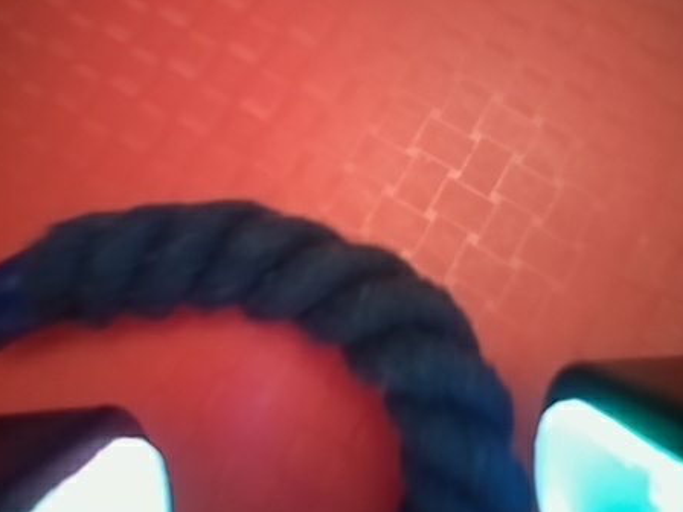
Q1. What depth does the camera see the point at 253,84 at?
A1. Approximately 9.1 centimeters

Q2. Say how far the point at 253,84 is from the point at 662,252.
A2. Approximately 8.0 centimeters

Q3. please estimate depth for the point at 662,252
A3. Approximately 8.7 centimeters

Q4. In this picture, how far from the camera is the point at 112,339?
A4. Approximately 8.5 centimeters

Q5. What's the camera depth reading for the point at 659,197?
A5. Approximately 8.8 centimeters

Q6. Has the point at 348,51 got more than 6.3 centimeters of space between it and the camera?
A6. Yes

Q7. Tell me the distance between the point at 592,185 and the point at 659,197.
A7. Approximately 1.3 centimeters

